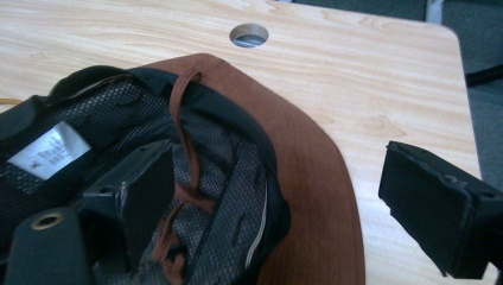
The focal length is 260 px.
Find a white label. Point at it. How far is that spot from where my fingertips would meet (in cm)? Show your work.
Where the fingertips would meet: at (271, 157), depth ≈ 11.2 cm
White label: at (59, 146), depth ≈ 17.7 cm
Ahead = object depth − fingertip depth = 17.7 − 11.2 = 6.5 cm
Right of the fingertips ≈ -14.1 cm
Down from the fingertips ≈ -0.4 cm
Distance = √(ahead² + right² + down²) = √(6.5² + (-14.1)² + (-0.4)²) = 15.5 cm
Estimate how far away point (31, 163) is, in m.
0.171
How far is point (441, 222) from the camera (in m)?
0.068
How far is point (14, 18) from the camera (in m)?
0.365
